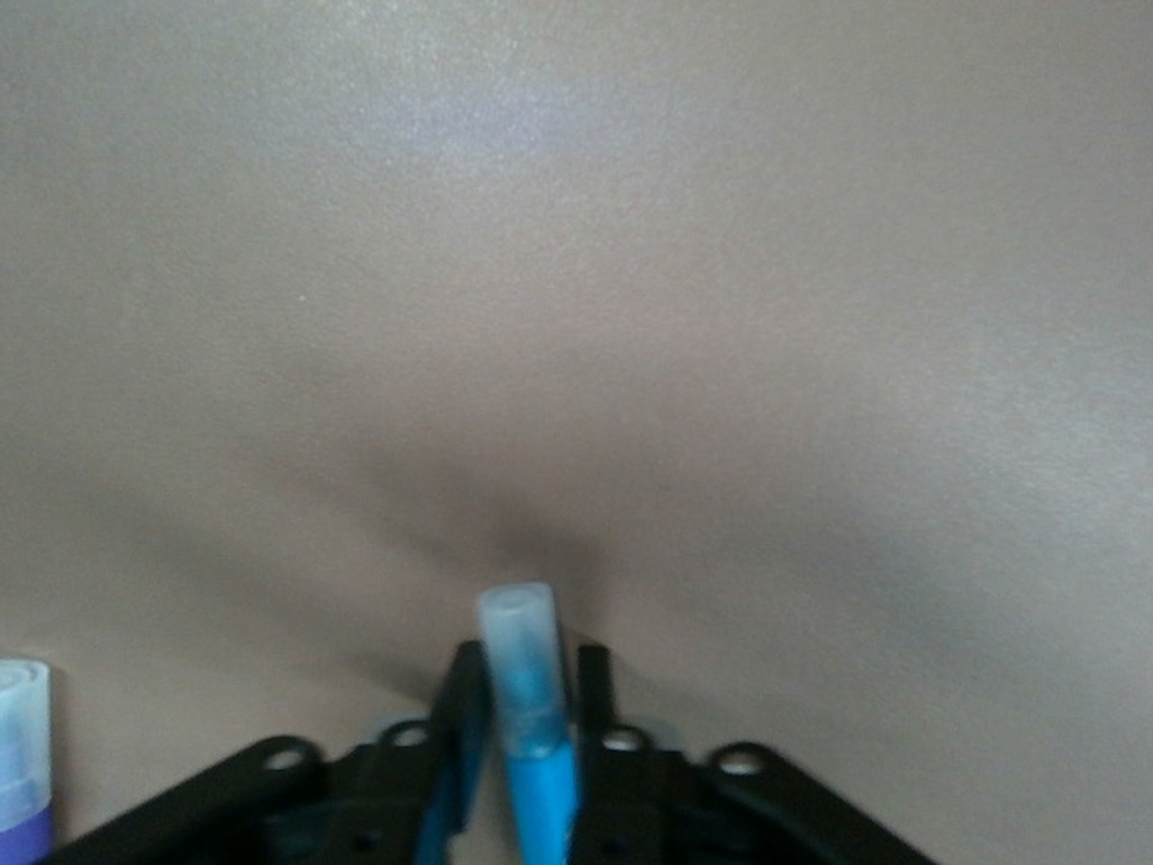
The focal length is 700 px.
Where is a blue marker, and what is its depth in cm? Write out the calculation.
Pixel: (517, 613)
Opposite edges: (499, 731), (566, 719)
Size in pixels = √((566 − 499)² + (731 − 719)²) = 68 px
Real size ≈ 1.5 cm
Distance from the camera = focal length × real size / size in pixels = 700 × 1.5 / 68 = 15.4 cm
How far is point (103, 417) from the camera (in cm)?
14.9
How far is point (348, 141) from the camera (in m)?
0.136
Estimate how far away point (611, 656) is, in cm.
15.7
